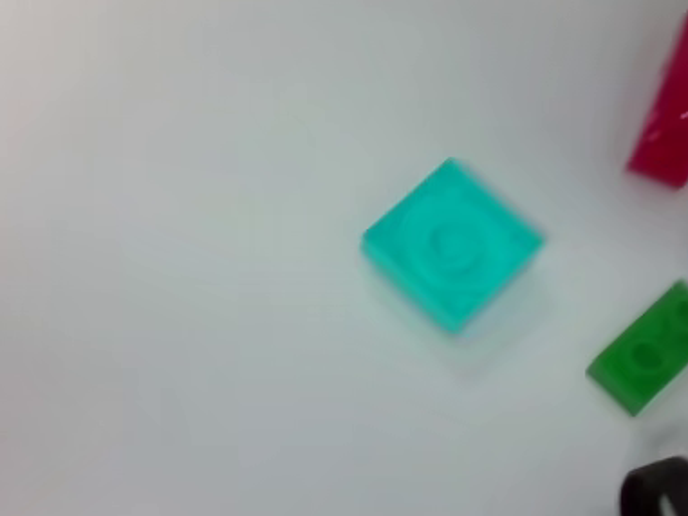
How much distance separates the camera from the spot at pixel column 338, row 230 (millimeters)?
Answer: 273 mm
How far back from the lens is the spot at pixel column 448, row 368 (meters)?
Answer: 0.260 m
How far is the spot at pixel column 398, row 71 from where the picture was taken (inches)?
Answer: 11.5 in
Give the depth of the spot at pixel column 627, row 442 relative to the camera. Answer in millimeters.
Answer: 255 mm
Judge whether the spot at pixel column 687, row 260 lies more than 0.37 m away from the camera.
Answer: nope
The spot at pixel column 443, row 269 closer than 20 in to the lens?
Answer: yep
